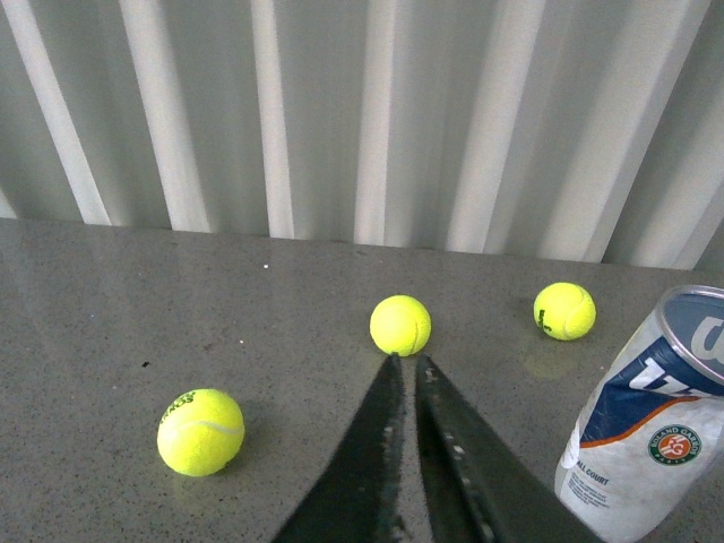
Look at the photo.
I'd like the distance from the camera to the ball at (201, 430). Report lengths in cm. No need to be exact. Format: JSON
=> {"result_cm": 35}
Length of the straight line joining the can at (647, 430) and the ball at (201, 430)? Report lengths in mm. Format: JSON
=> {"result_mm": 312}
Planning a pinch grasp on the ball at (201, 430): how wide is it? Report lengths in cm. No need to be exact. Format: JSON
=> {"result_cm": 7}
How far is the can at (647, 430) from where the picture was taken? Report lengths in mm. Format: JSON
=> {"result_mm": 281}
